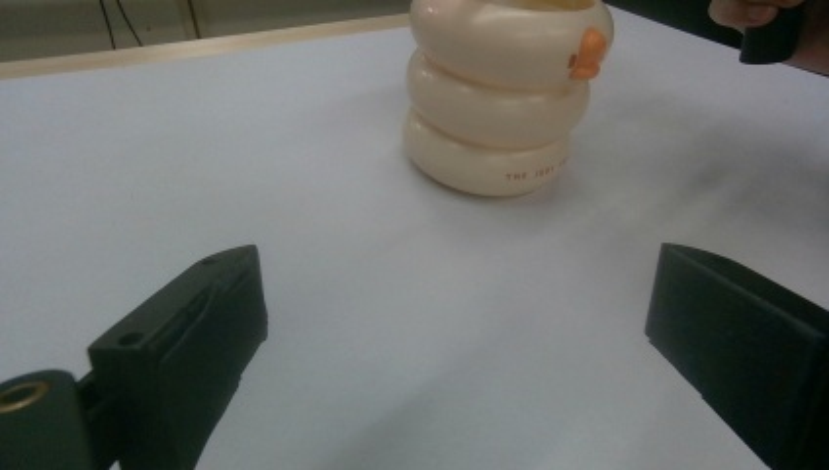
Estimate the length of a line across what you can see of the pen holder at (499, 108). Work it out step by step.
Actual span ≈ 9.3 cm
Opposite edges: (411, 97), (589, 97)
Span in the image = 589 - 411 = 178 px
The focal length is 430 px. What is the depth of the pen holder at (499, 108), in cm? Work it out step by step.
Depth = focal length * actual span / span in the image = 430 * 9.3 / 178 = 22.5 cm
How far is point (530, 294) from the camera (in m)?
0.198
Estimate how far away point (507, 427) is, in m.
0.152
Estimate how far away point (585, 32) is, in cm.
18.7
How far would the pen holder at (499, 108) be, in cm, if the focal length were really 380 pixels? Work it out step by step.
Depth = focal length * actual span / span in the image = 380 * 9.3 / 178 = 19.9 cm
